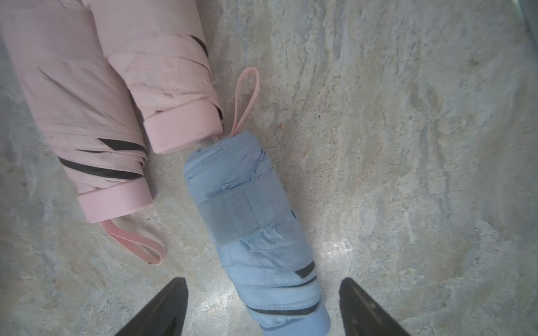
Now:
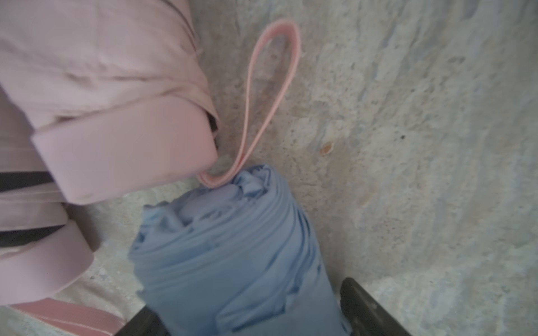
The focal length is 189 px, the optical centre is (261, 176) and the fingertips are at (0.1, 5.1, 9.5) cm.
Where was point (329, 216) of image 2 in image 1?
[287, 165]
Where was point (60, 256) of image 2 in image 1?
[139, 190]
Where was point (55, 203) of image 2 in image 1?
[139, 162]
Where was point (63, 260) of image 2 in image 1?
[141, 192]
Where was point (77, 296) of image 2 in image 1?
[137, 233]
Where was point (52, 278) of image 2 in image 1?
[135, 201]
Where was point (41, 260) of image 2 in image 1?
[132, 189]
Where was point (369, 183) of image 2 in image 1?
[306, 143]
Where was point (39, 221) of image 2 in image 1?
[133, 169]
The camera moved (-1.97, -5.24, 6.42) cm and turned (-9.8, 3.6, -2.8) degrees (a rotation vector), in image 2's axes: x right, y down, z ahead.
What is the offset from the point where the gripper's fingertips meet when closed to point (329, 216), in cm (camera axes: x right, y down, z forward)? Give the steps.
In image 1: (287, 165)
Lens distortion: small
Without the rotation = (287, 165) rotated by (9.8, -3.6, 2.8) degrees = (277, 133)
Parallax in y = 133 - 216 = -83 px
Pixels from centre = 133 - 176 = -43 px
Depth = (focal length * move down - pixels from centre * move ahead) / parallax = (189 * (-5.24) - (-43) * 6.42) / (-83) = (-990.36 - (-276.06)) / (-83) = -714.3 / (-83) = 8.6 cm
Right of the camera = (x - centre x) * depth / focal length = (329 - 261) * 8.6 / 189 = 3.1 cm
Down from the camera = (y - centre y) * depth / focal length = (216 - 176) * 8.6 / 189 = 1.8 cm
From the fingertips = (right, down, depth) - fingertips = (3.1, 1.8, 8.6) - (0.1, 5.1, 9.5) = (3.0, -3.3, -0.9) cm
Would closing now pinch that exact spot? no
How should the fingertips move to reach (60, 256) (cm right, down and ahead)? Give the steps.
In image 1: (139, 190)
Lens distortion: small
Without the rotation = (139, 190) rotated by (9.8, -3.6, 2.8) degrees = (121, 151)
Parallax in y = 151 - 256 = -105 px
Pixels from centre = 151 - 176 = -25 px
Depth = (focal length * move down - pixels from centre * move ahead) / parallax = (189 * (-5.24) - (-25) * 6.42) / (-105) = (-990.36 - (-160.5)) / (-105) = -829.86 / (-105) = 7.9 cm
Right of the camera ≈ -8.5 cm
Down from the camera ≈ 3.1 cm
From the fingertips = (right, down, depth) - fingertips = (-8.5, 3.1, 7.9) - (0.1, 5.1, 9.5) = (-8.6, -2.0, -1.6) cm
Would closing now pinch that exact spot? no
